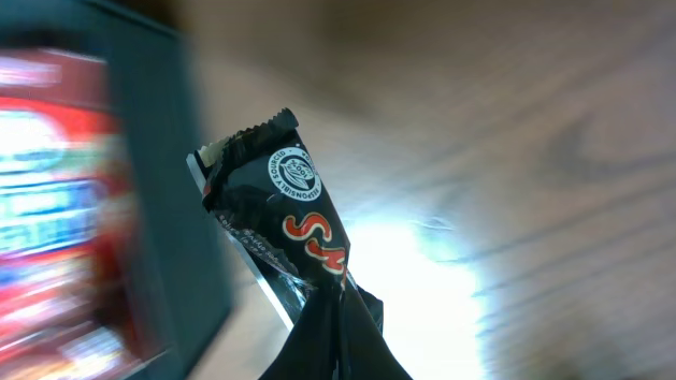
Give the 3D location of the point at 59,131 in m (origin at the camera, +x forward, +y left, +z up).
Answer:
(0.137, 0.111, 0.023)

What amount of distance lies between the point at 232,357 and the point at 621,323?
0.845 feet

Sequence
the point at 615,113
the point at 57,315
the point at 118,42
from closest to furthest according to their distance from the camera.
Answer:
the point at 57,315 → the point at 118,42 → the point at 615,113

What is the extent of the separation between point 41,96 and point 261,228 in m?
0.115

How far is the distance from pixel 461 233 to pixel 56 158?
0.207 meters

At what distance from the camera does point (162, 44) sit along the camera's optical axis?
0.195 meters

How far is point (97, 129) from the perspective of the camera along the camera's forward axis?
0.485 ft

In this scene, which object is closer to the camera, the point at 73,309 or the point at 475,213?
the point at 73,309

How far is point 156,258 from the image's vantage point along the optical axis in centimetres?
17.5

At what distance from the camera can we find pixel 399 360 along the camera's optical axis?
0.238 meters

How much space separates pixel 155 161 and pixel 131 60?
5.1 centimetres

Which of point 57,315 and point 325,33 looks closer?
point 57,315

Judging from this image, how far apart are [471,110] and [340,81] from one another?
0.076 metres

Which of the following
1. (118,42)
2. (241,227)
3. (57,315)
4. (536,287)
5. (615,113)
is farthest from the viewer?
(536,287)

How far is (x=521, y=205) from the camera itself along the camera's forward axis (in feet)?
0.679

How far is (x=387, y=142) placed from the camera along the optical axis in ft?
0.676

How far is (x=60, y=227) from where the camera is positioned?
0.137 metres

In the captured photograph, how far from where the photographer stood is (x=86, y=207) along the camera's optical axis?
0.467 feet

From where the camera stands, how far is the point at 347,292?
0.089 m

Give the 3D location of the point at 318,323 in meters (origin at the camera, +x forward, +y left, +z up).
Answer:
(0.072, 0.004, -0.027)

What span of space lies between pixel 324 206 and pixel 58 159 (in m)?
0.115

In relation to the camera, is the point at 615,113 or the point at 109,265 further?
the point at 615,113

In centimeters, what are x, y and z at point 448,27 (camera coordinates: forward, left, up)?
(18.9, -6.0, 8.9)
